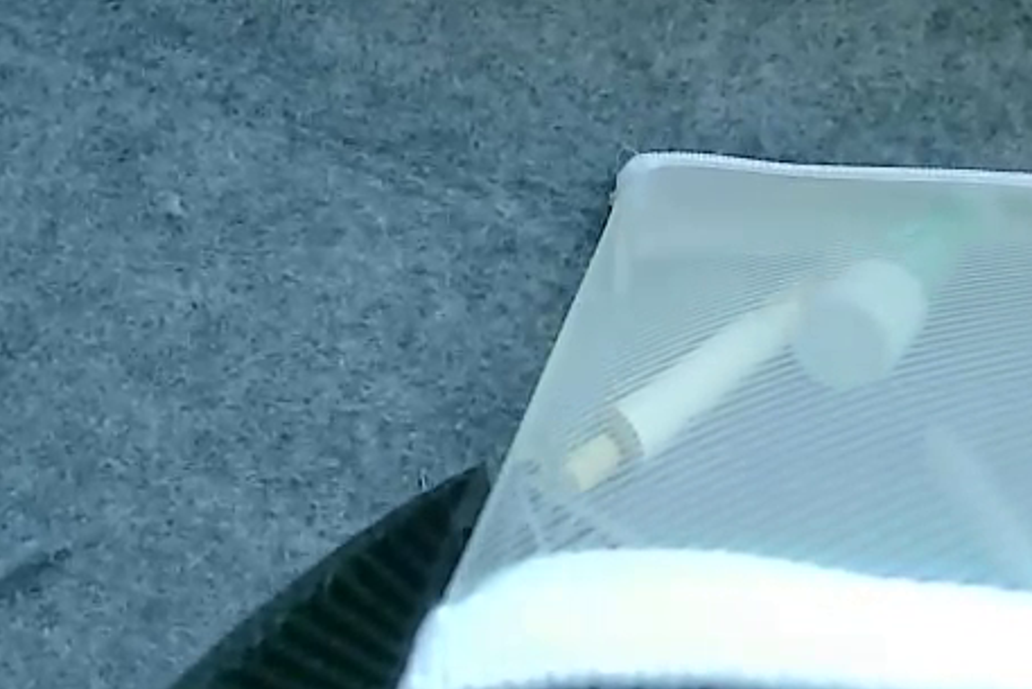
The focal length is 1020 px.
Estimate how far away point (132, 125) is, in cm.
28.7
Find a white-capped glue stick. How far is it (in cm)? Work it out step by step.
Position in the image: (653, 414)
Opposite edges: (568, 475), (797, 315)
Size in the image = sqrt((797 - 568)^2 + (475 - 315)^2) = 279 px
Real size: about 7.0 cm
Depth = focal length * real size / size in the image = 1020 * 7.0 / 279 = 25.6 cm
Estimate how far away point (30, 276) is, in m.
0.282
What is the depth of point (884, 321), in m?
0.255
